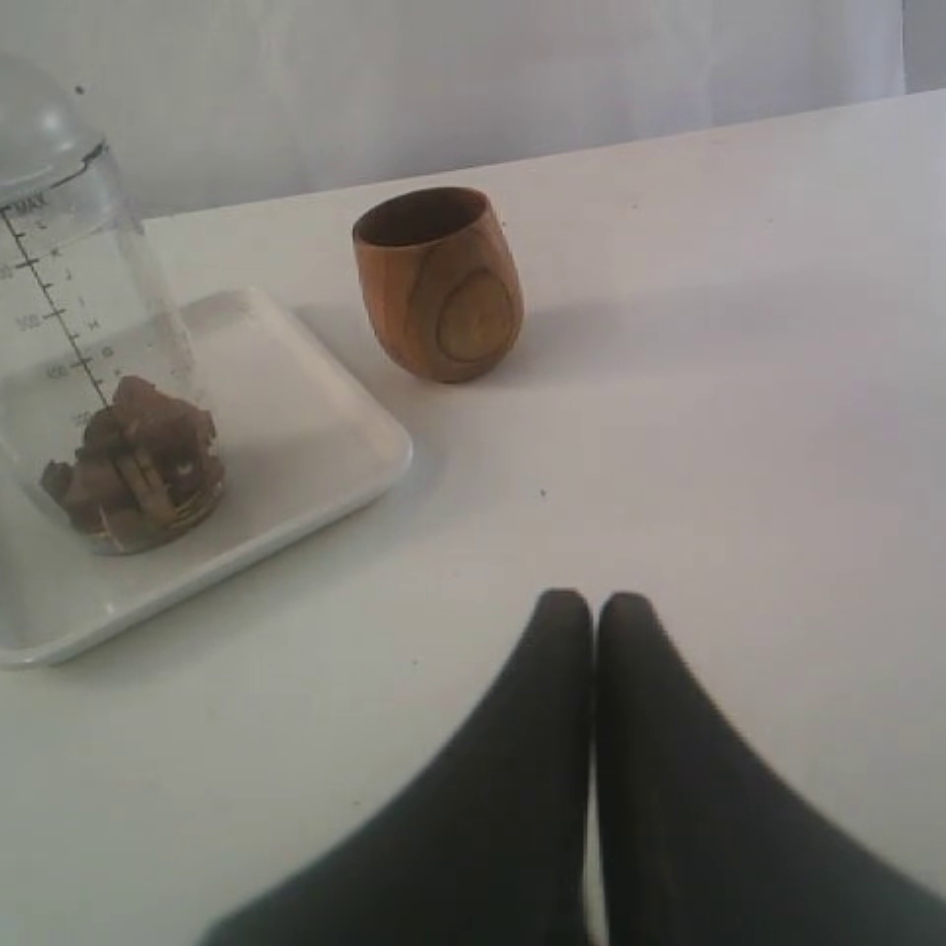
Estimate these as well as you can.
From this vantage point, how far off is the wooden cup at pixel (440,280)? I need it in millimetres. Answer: 470mm.
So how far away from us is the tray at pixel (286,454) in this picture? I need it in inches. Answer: The depth is 18.5in.
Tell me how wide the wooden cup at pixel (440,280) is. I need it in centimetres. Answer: About 7.9cm, judging by the image.
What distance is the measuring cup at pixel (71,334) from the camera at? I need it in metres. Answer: 0.367m.
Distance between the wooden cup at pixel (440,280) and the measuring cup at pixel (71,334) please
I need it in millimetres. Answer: ~164mm
